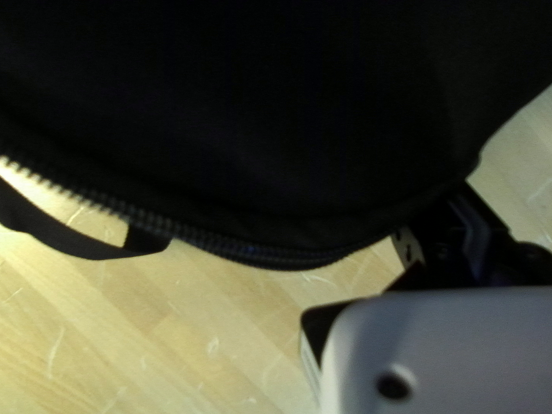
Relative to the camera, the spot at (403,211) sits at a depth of 12.6 centimeters.
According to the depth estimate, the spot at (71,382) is 26.0 centimeters from the camera.
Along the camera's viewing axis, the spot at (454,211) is 12.6 centimeters out.
